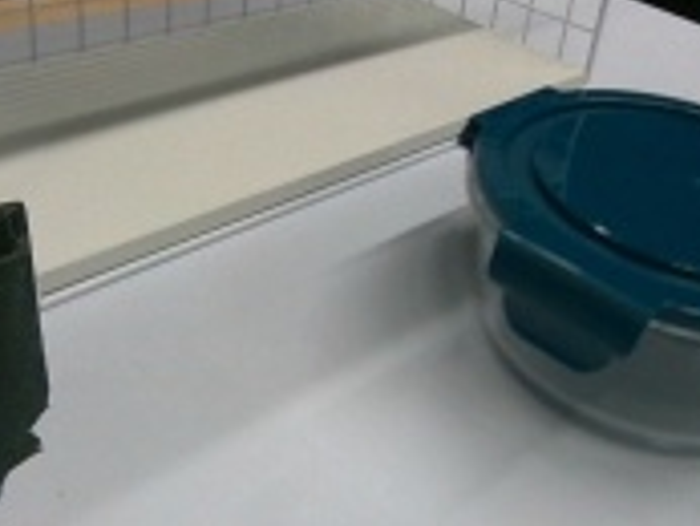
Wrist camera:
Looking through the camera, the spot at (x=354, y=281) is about 0.339 meters away.
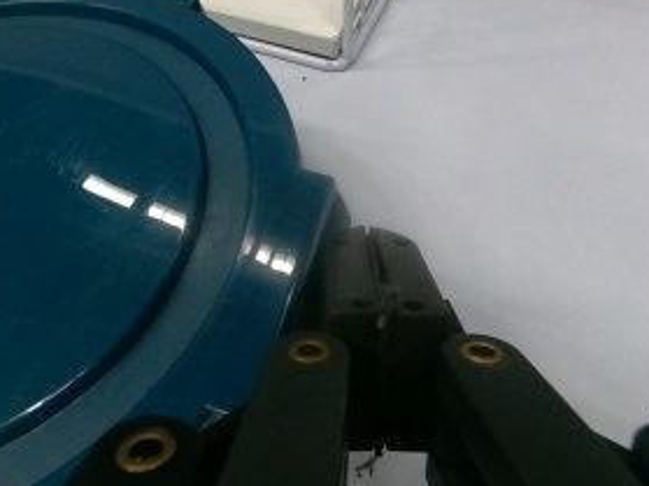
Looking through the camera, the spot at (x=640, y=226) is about 0.174 meters away.
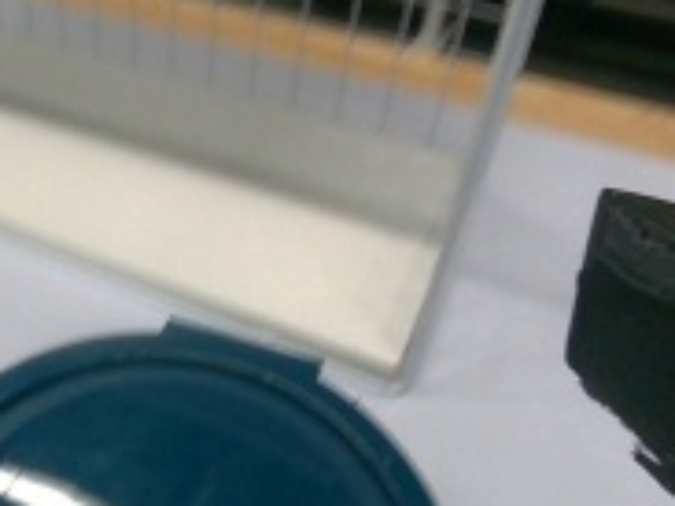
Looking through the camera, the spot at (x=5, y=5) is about 0.539 meters away.
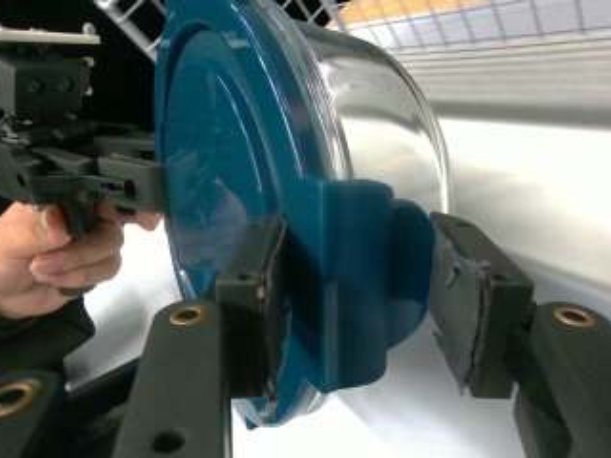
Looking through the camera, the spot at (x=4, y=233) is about 0.247 meters away.
